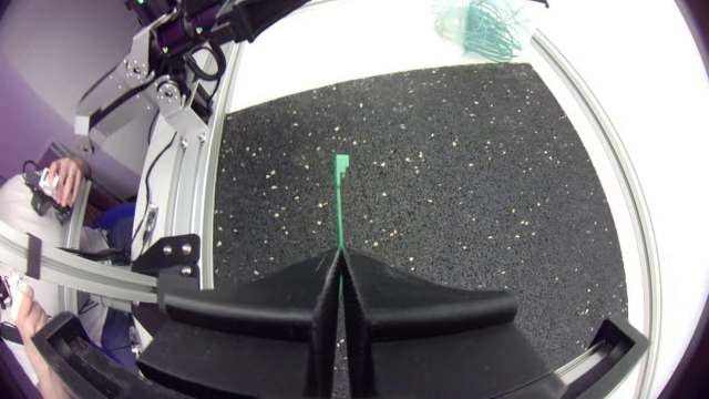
The depth of point column 268, row 265 is 0.280 m.
The depth of point column 175, row 217 is 0.302 m.
The depth of point column 521, row 286 is 0.219 m.
The depth of point column 419, row 154 is 0.307 m.
The depth of point column 219, row 262 is 0.290 m.
